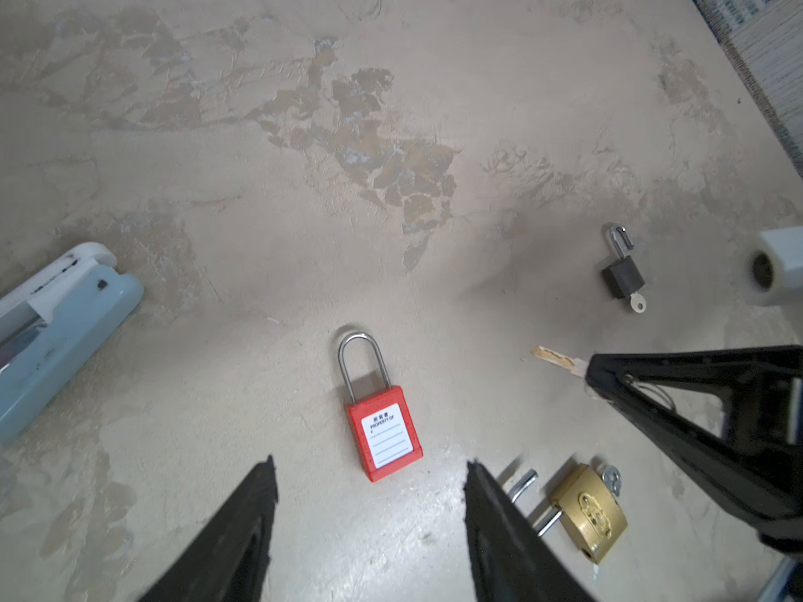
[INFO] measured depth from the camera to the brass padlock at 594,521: 25 centimetres.
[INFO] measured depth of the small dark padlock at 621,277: 31 centimetres.
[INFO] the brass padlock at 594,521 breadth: 4 centimetres.
